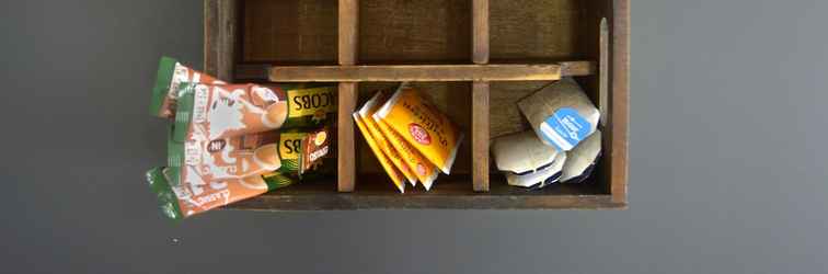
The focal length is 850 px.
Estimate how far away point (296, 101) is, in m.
0.699
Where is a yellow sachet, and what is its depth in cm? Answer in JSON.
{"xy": [382, 138], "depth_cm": 67.9}
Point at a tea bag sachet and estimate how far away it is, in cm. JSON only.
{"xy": [399, 144], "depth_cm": 68.1}
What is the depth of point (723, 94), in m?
0.825
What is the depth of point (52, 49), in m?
0.837
